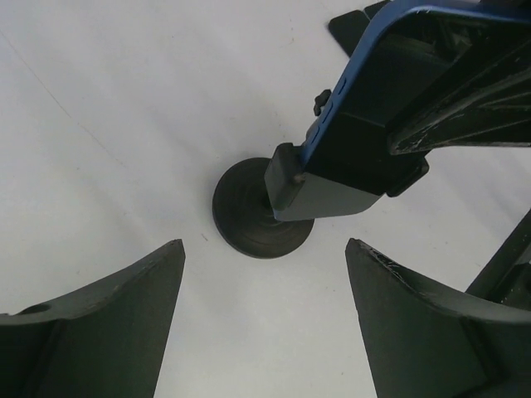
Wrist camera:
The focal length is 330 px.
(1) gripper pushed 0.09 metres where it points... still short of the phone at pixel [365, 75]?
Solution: Nope.
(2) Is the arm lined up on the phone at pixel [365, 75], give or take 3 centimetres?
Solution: Nope.
